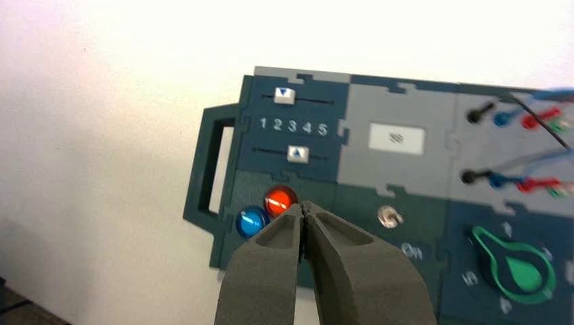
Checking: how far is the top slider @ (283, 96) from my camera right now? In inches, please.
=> Roughly 11 in.
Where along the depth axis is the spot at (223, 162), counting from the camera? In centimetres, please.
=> Roughly 39 cm.
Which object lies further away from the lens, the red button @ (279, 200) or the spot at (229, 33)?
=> The spot at (229, 33).
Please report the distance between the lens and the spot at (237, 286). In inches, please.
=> Roughly 3 in.
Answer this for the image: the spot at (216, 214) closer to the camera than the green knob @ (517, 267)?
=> No.
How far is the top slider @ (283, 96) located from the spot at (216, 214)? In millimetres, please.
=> Roughly 140 mm.
